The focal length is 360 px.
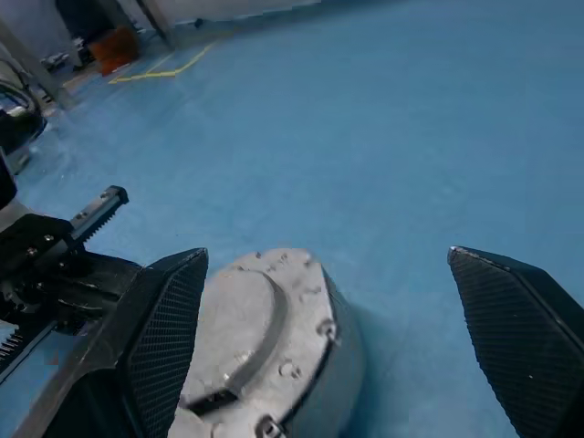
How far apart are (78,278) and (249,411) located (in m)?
0.106

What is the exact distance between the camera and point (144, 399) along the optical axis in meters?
0.064

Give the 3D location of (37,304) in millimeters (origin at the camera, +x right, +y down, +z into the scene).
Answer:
(-119, 41, 170)

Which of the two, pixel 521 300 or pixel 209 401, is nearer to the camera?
pixel 521 300

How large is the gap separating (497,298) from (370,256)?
0.149 meters

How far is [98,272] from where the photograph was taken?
6.88 inches

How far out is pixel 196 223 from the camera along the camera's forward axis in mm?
325

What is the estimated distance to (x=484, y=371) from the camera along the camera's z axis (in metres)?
0.083

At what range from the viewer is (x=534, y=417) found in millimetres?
67

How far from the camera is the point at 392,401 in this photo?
0.162 metres

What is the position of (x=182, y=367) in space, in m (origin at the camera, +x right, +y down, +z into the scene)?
(-0.023, 0.033, 0.080)

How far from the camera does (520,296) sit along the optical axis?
71mm

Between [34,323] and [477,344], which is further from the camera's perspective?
[34,323]

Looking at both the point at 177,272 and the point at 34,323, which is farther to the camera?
the point at 34,323

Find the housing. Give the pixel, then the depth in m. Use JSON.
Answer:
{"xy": [265, 347], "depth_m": 0.137}

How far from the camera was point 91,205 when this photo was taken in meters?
0.201
